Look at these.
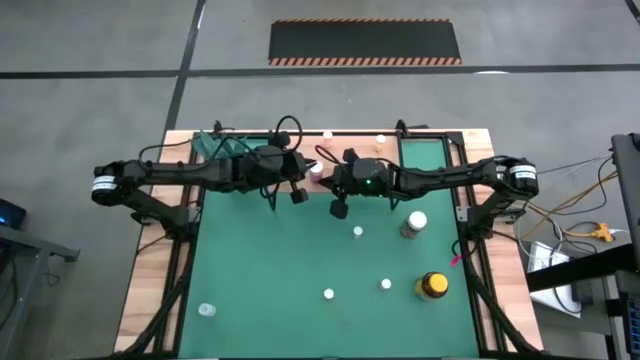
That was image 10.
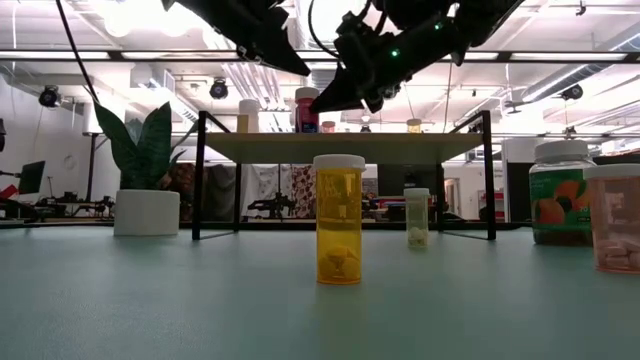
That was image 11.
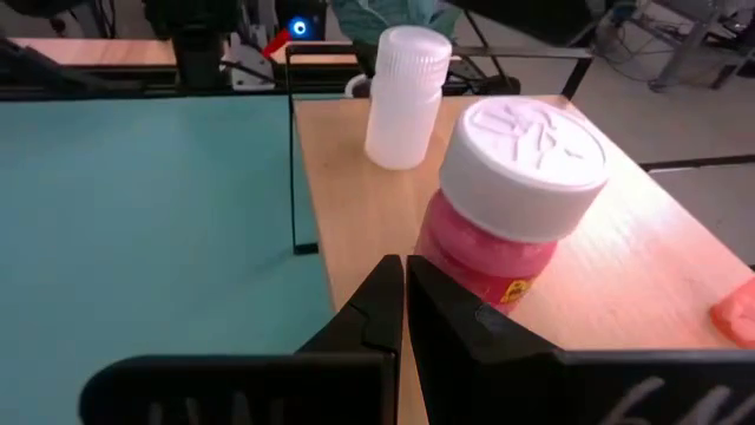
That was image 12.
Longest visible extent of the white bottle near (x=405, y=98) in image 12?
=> 6.6 cm
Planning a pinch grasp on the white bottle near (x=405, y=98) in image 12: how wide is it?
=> 3.2 cm
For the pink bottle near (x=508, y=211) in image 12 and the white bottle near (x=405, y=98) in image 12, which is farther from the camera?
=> the white bottle
